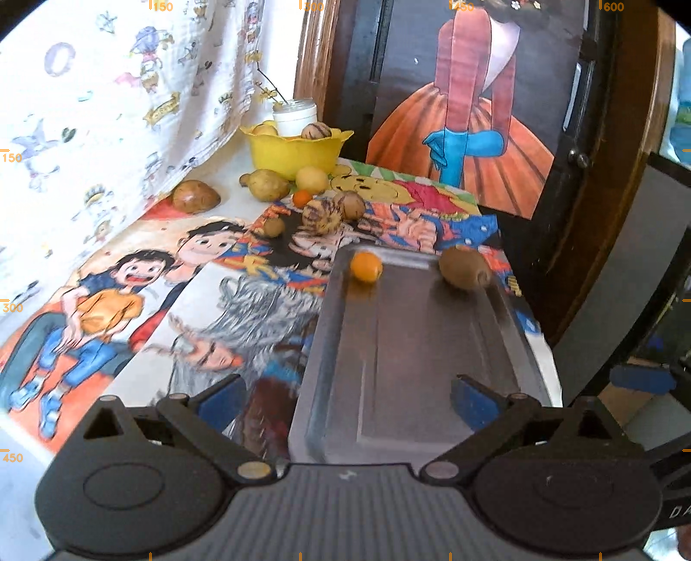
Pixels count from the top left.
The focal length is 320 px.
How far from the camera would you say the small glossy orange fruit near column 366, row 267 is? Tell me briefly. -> Its depth is about 0.339 metres.
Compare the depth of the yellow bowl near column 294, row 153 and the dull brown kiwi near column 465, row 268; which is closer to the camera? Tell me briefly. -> I'd say the dull brown kiwi.
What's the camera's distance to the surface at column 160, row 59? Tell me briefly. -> The surface at column 160, row 59 sits about 0.243 metres away.
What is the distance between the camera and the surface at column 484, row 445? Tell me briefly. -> Roughly 0.065 metres from the viewpoint.
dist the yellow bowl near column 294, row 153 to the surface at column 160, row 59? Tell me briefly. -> ~0.296 metres
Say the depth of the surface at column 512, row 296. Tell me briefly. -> I'd estimate 0.369 metres.
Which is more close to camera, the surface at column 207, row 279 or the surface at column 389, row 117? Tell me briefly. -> That would be the surface at column 207, row 279.
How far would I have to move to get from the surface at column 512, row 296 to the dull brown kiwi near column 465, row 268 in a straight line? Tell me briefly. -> approx 0.092 metres
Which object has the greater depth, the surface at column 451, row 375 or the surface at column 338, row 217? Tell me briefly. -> The surface at column 338, row 217 is deeper.
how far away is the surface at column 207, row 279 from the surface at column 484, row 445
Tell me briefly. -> Just about 0.295 metres.
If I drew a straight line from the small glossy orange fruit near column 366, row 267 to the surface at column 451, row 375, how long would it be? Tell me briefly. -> It comes to 0.145 metres.
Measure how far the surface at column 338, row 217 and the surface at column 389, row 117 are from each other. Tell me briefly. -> It's about 0.602 metres.
